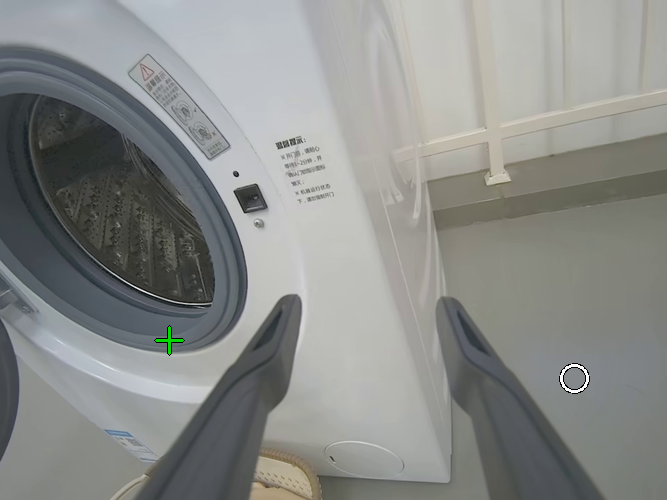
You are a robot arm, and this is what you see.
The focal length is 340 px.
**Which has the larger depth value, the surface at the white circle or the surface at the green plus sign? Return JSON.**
{"value": "surface at the white circle"}

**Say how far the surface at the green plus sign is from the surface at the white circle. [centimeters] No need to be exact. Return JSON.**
{"value_cm": 61}

